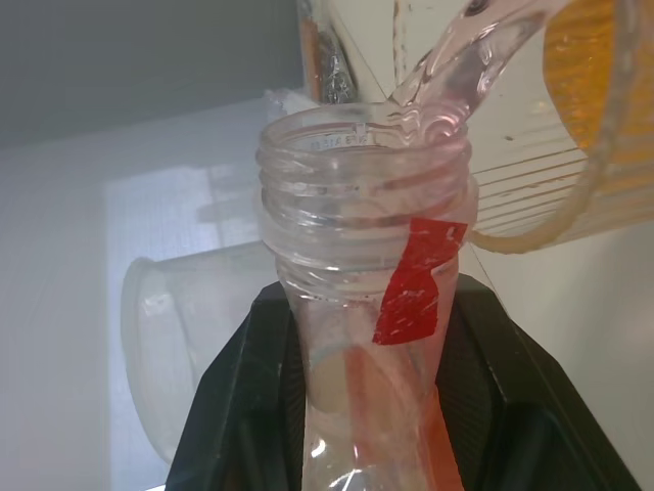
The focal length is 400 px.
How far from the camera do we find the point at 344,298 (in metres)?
0.064

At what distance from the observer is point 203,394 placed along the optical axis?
0.197 feet

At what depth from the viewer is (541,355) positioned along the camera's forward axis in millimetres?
62

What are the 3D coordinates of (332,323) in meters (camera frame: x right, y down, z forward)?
(0.001, 0.013, 0.066)

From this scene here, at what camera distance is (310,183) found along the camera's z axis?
6.2 cm

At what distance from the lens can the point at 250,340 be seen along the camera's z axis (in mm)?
66

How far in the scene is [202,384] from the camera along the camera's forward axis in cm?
6.1

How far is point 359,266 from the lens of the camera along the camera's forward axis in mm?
62

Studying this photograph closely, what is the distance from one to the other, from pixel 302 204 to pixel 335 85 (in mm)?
407

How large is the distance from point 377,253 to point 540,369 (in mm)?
31

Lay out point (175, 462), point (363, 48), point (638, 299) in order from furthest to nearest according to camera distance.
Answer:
point (363, 48), point (638, 299), point (175, 462)

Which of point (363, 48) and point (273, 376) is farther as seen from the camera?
point (363, 48)

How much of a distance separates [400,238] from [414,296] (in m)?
0.010

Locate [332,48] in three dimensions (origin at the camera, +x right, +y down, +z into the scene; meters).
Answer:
(0.006, -0.214, 0.442)

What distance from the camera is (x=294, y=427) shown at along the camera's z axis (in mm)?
64

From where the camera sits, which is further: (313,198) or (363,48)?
(363,48)

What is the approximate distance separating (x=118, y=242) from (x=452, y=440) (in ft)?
2.317

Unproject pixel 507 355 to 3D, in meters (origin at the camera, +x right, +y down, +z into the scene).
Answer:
(0.027, 0.017, 0.061)

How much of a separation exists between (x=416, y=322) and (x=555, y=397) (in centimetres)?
2.3

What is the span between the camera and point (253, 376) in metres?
0.061

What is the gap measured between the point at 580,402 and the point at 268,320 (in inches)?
1.99

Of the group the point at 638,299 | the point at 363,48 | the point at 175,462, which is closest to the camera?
the point at 175,462

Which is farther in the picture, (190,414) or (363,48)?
(363,48)
